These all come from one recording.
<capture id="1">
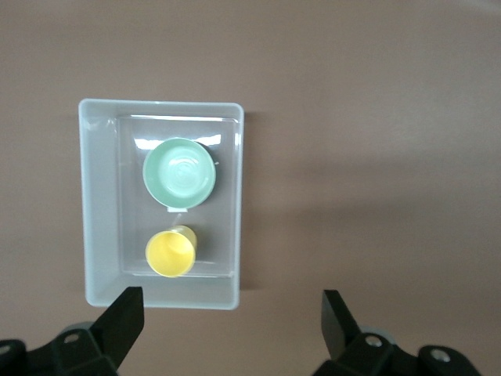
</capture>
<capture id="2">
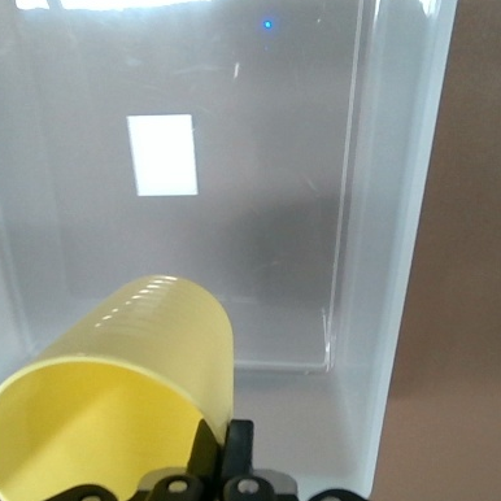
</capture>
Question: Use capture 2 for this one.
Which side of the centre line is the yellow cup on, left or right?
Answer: left

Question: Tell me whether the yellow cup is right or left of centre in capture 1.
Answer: left

